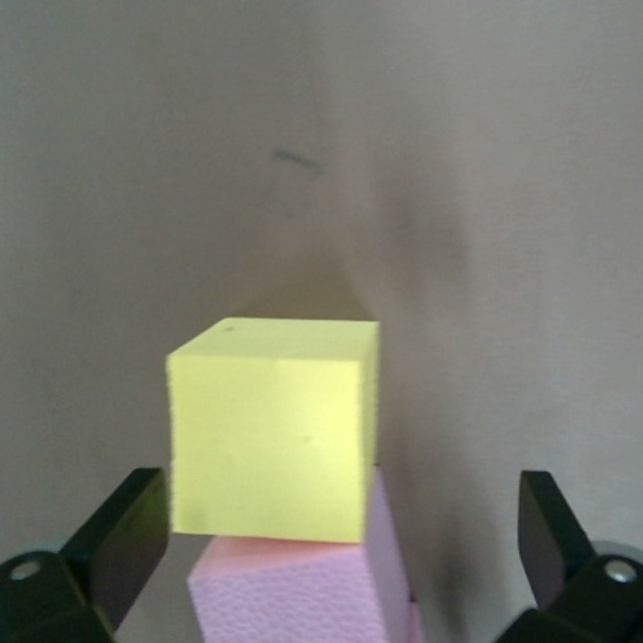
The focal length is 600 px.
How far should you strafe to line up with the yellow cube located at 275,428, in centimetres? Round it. 2 cm to the left
